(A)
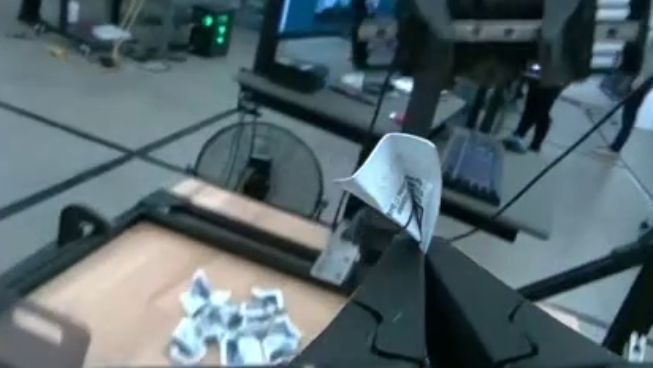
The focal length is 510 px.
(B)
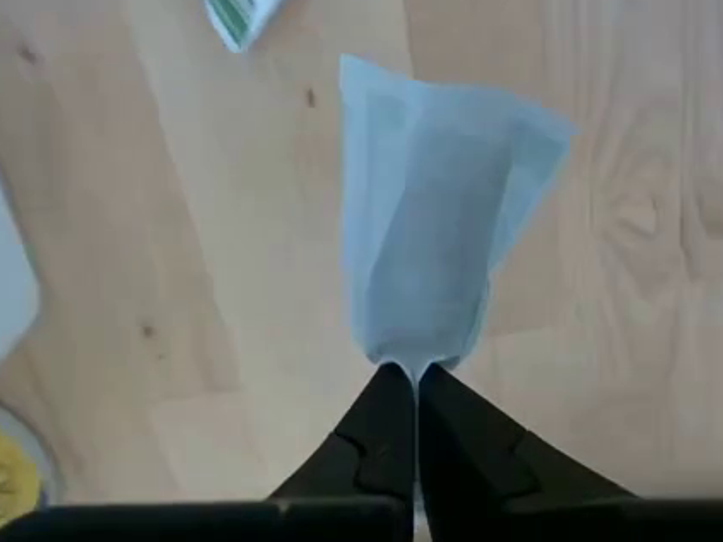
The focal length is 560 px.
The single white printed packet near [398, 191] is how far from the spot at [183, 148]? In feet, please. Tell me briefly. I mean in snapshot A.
It's about 10.6 ft.
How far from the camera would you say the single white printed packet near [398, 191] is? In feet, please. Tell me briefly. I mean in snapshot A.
Close to 0.4 ft.
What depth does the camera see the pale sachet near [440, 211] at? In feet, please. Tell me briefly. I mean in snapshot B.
Its depth is about 0.3 ft.
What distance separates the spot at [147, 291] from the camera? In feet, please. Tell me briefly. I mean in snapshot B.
About 0.7 ft.
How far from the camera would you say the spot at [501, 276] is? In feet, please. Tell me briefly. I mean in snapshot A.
8.6 ft or so.
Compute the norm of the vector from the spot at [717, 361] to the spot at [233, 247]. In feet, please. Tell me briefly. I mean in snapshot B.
I'd say 0.7 ft.
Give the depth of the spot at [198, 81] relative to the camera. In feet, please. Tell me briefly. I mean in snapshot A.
The depth is 14.6 ft.
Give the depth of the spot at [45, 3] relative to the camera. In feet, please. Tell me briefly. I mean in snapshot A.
Roughly 14.9 ft.
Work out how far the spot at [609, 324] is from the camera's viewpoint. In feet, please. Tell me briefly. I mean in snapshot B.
0.8 ft.
